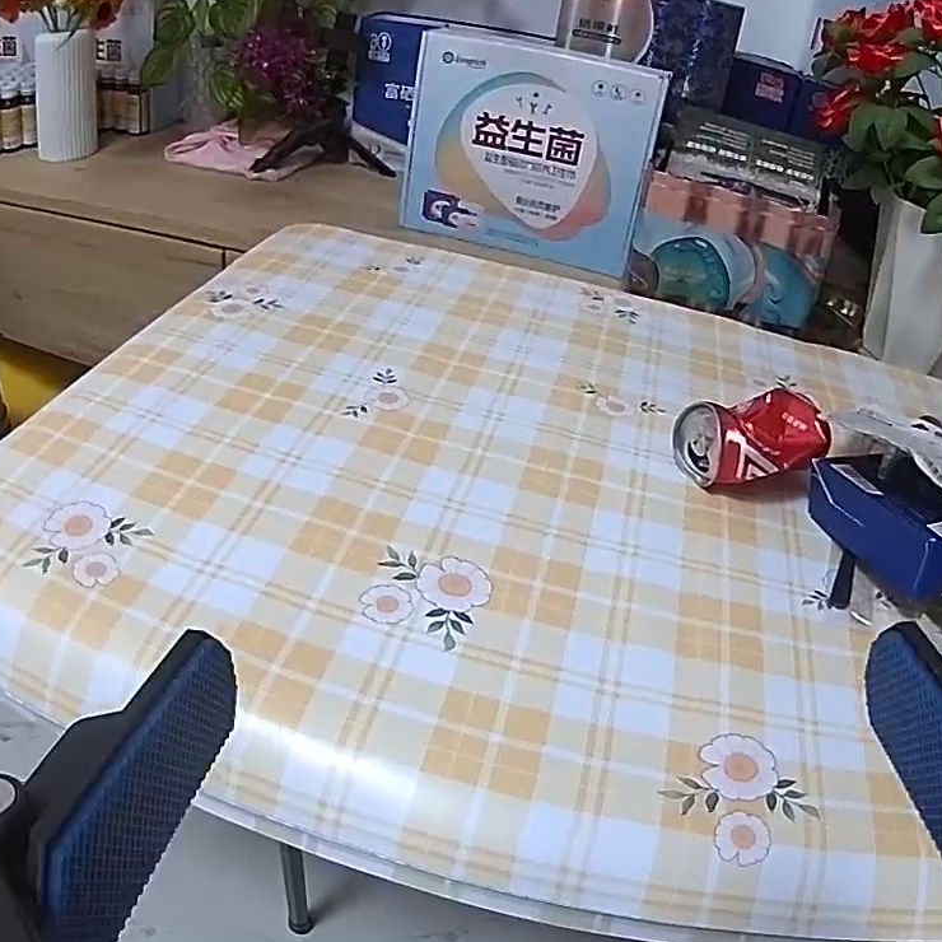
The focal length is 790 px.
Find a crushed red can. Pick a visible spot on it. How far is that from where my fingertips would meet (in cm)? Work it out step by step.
Where the fingertips would meet: at (543, 611), depth: about 13.1 cm
Crushed red can: at (765, 437), depth: about 52.5 cm
Ahead = object depth - fingertip depth = 52.5 - 13.1 = 39.4 cm
Right of the fingertips: about 15.2 cm
Down from the fingertips: about -1.4 cm
Total distance = sqrt(ahead^2 + right^2 + down^2) = sqrt(39.4^2 + 15.2^2 + (-1.4)^2) = 42.3 cm
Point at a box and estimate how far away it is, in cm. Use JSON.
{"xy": [532, 144], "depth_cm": 82.5}
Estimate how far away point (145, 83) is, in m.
0.99
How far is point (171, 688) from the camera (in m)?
0.09
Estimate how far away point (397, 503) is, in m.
0.45
